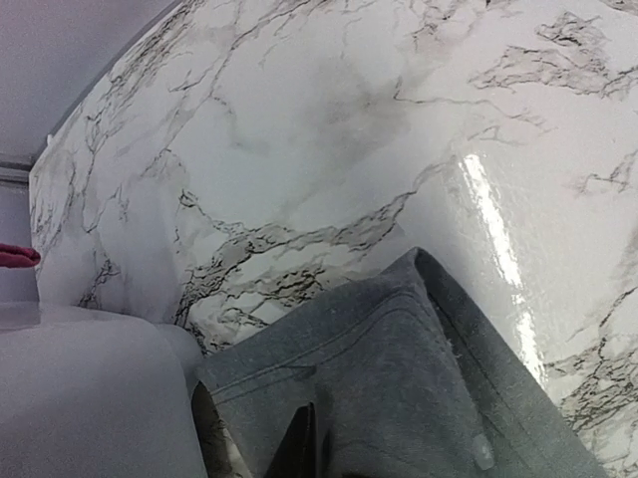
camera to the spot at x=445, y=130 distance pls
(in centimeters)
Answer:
roughly 12 cm
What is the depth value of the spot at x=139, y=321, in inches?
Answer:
roughly 6 in
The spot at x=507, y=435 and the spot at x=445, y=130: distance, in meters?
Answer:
roughly 0.12 m
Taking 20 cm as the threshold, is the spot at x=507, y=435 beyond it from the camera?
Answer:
no
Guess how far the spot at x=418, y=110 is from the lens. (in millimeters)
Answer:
roughly 123 mm
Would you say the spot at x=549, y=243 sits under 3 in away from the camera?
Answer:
no
